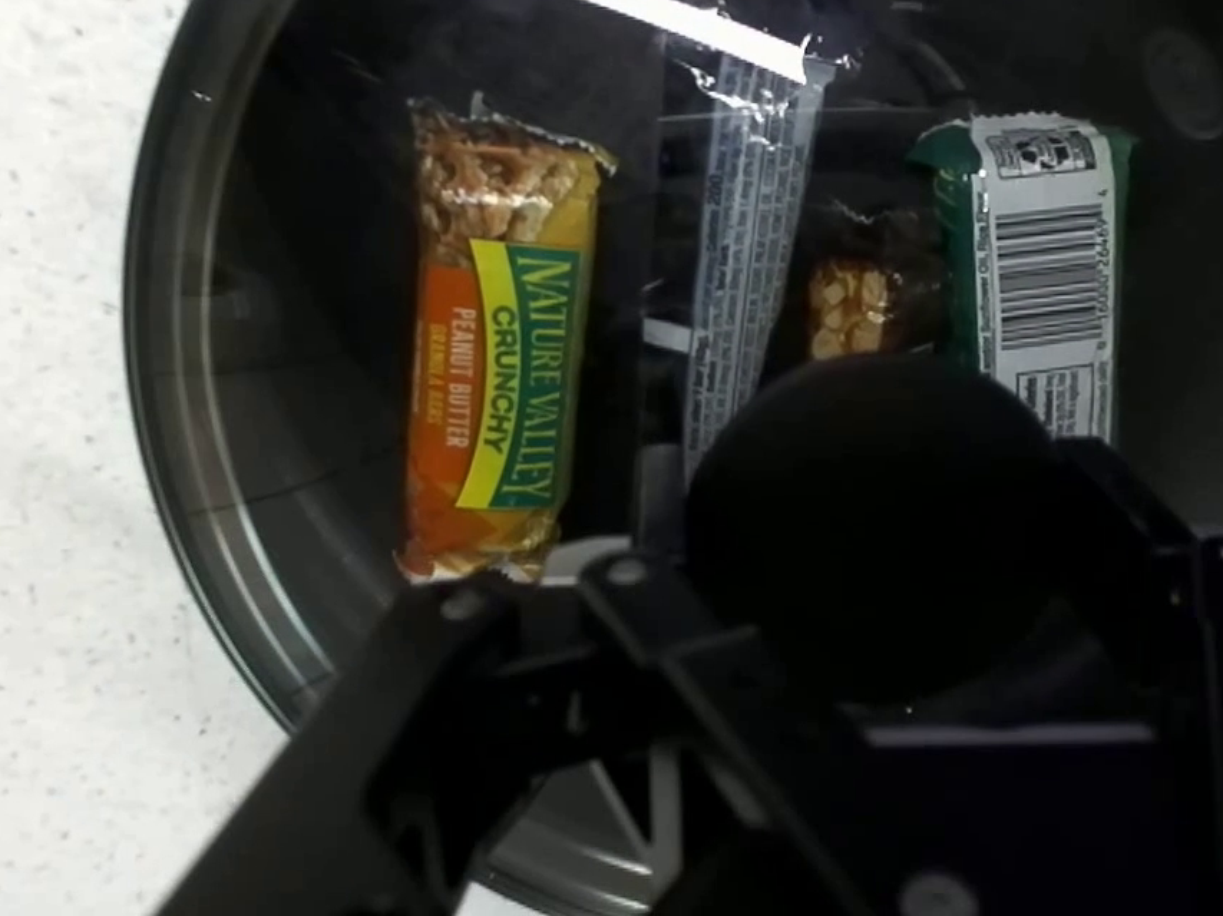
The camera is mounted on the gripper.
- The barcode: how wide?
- 3 centimetres
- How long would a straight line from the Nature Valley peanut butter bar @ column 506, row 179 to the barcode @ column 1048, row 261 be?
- 13 centimetres
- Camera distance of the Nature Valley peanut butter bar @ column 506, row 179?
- 24 centimetres
